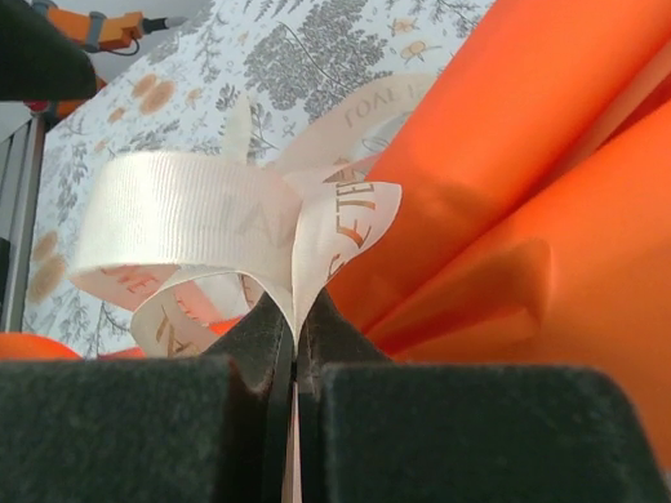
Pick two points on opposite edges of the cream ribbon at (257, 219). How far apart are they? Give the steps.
Real span ≈ 8.0 cm
Opposite edges: (79, 246), (398, 199)
Apparent span = √((398 − 79)² + (246 − 199)²) = 322 px
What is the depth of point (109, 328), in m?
0.312
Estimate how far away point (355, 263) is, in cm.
16.0
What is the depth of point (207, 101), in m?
0.405
